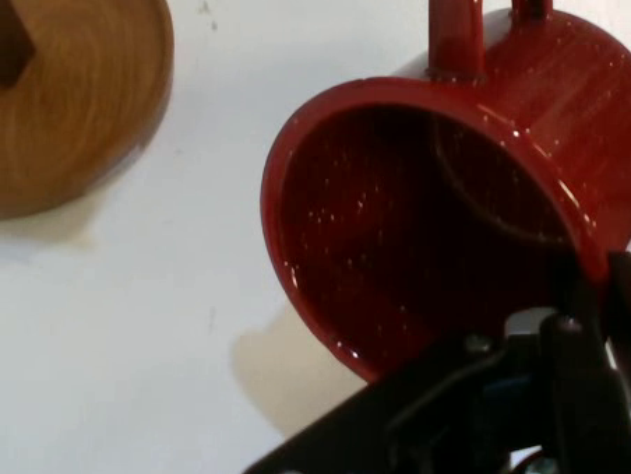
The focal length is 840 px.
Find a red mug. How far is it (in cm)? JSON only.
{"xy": [427, 190], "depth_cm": 25.8}
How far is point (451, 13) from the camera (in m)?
0.17
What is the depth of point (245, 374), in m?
0.33
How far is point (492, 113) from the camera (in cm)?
16.9
